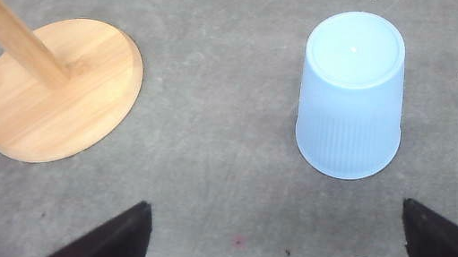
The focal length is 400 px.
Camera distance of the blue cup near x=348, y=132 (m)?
The blue cup near x=348, y=132 sits about 0.258 m away.
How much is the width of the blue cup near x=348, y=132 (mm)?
Maybe 64 mm.
